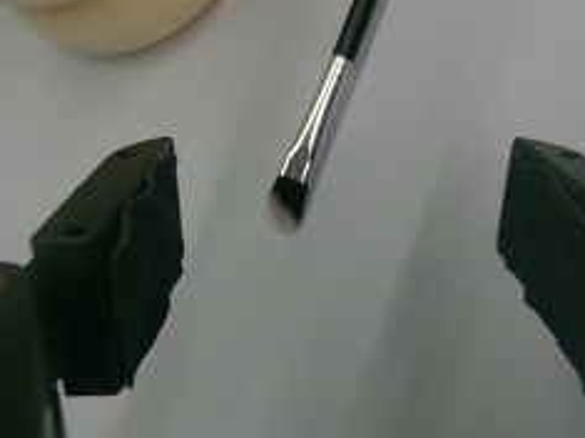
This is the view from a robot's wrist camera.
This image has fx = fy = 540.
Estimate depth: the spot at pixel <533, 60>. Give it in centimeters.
14.8

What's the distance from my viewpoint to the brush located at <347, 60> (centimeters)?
16.9

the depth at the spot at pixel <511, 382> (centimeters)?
13.6

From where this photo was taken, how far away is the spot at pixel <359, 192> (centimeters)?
16.0

